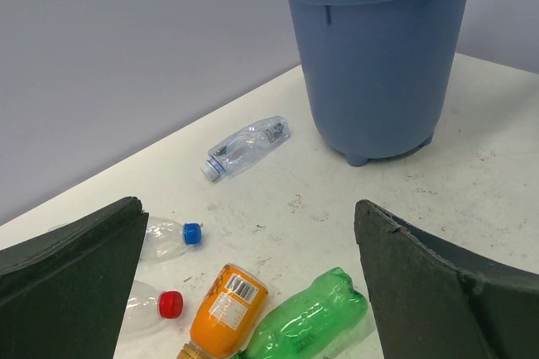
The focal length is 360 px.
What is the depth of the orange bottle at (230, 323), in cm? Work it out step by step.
Real span ≈ 6.0 cm
Edges: (200, 308), (248, 333)
Span in pixels = √((248 − 200)² + (333 − 308)²) = 54 px
Distance = focal length × real span ÷ span in pixels = 360 × 6.0 ÷ 54 = 40.0 cm
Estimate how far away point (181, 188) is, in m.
0.636
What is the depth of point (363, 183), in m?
0.552
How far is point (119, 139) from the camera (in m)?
0.726
